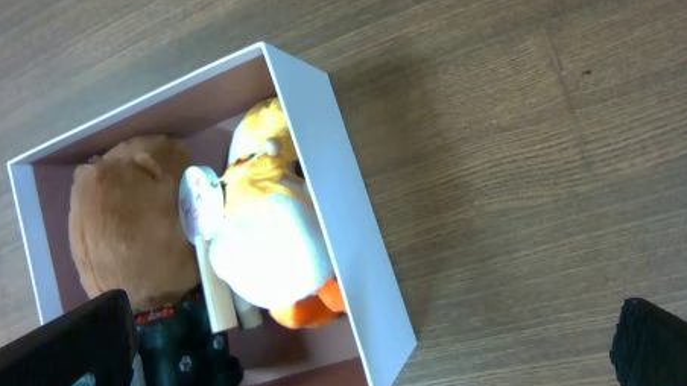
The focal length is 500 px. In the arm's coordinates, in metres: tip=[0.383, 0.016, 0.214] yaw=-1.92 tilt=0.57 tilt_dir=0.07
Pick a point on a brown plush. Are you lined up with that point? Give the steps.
Brown plush: at (132, 251)
Spot straight below the gripper: (474, 220)
Offset right in the image ~ -0.189 m
Offset up in the image ~ -0.018 m
Image right, in the arm's axes = (cos(yaw), sin(yaw)) = (cos(-1.92), sin(-1.92)) = (-0.342, -0.940)
Image up, in the arm's axes = (-sin(yaw), cos(yaw)) = (0.940, -0.342)
Move = offset right * image right + offset up * image up = -0.189 * (-0.342, -0.940) + (-0.018) * (0.940, -0.342) = (0.048, 0.184) m
Target = tip + move = (0.383, 0.016) + (0.048, 0.184) = (0.431, 0.200) m
Length of the move = sqrt(0.048**2 + 0.184**2) = 0.190 m
Lined up (within 0.02 m)? 0.190 >= 0.02, so no
